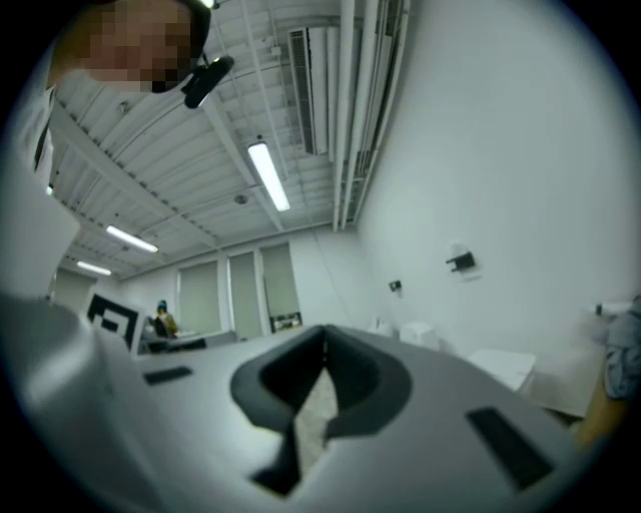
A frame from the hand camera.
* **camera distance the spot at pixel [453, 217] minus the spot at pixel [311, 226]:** -2.70 m
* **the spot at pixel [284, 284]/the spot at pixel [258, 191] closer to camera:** the spot at pixel [258, 191]
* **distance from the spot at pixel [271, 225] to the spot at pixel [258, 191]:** 1.30 m
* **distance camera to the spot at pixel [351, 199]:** 3.07 m
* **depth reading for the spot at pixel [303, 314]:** 2.90 m
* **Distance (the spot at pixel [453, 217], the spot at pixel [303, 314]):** 2.86 m
